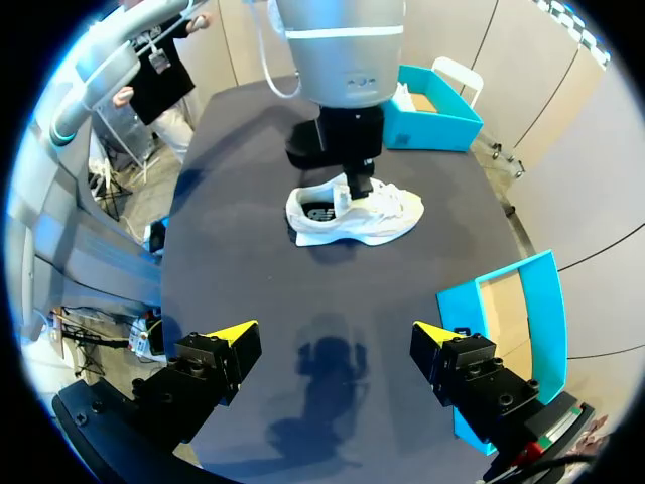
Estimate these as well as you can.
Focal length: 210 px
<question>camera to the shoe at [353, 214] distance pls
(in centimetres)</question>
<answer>35.8</answer>
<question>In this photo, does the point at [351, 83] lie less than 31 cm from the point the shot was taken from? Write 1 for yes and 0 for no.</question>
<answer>1</answer>
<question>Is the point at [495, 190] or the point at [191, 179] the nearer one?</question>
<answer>point at [191, 179]</answer>
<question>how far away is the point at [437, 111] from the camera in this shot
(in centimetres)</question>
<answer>63.3</answer>
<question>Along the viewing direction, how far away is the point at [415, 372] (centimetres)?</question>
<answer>35.8</answer>
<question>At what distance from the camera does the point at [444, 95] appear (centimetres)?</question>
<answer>55.7</answer>
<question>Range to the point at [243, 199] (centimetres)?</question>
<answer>47.8</answer>
